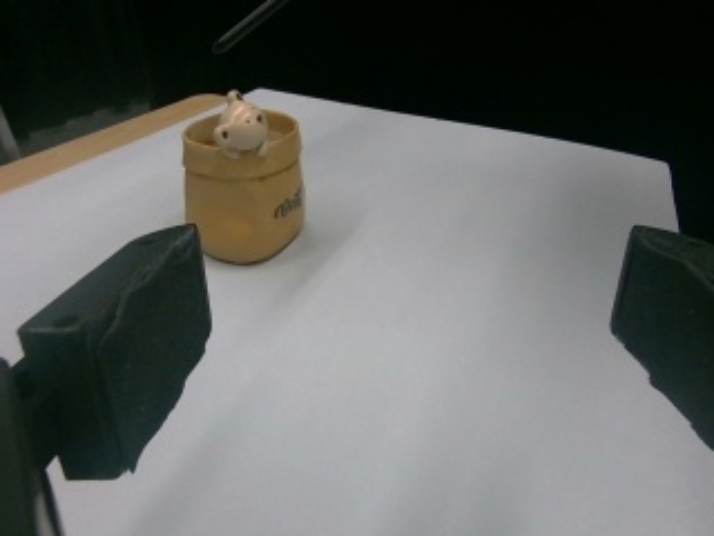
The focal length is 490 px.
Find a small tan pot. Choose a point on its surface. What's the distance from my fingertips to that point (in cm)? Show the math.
Where the fingertips would meet: at (398, 247), depth ≈ 10.8 cm
Small tan pot: at (244, 190), depth ≈ 29.2 cm
Ahead = object depth - fingertip depth = 29.2 - 10.8 = 18.4 cm
Right of the fingertips ≈ -8.5 cm
Down from the fingertips ≈ -4.2 cm
Distance = √(ahead² + right² + down²) = √(18.4² + (-8.5)² + (-4.2)²) = 20.7 cm
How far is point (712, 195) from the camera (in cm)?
67.0
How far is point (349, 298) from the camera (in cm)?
29.9
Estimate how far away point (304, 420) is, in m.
0.223
